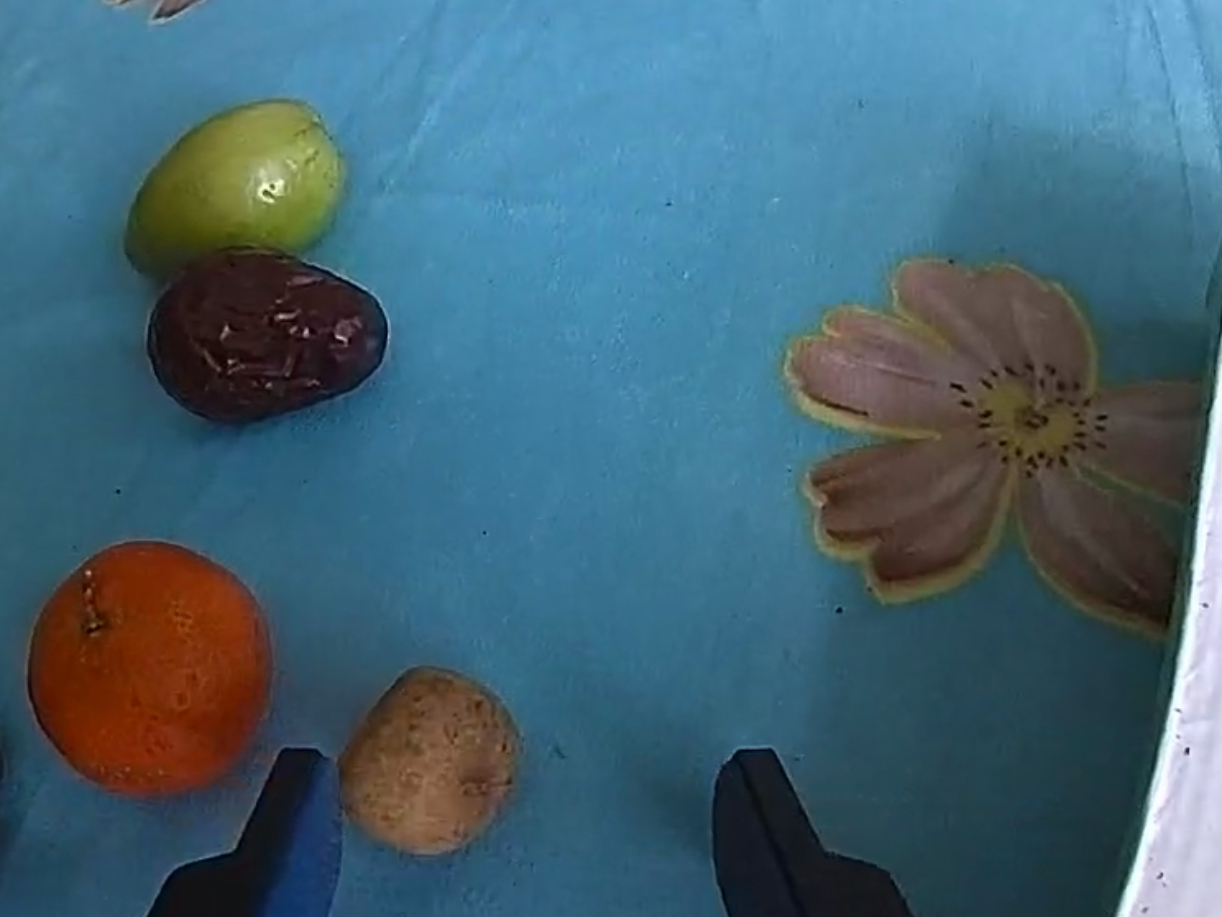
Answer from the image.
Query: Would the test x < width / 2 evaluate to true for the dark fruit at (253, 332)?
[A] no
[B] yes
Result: [B]
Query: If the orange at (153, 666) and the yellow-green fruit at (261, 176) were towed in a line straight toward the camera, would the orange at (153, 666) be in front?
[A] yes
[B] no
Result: [A]
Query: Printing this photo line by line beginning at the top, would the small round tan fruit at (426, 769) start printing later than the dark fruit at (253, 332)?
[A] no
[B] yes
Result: [B]
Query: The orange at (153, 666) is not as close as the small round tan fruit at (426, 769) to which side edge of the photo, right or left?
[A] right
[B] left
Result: [A]
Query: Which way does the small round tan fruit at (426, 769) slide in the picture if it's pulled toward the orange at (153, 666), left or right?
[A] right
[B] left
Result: [B]
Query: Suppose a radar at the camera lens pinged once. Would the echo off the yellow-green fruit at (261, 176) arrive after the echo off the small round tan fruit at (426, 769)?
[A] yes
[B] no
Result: [A]
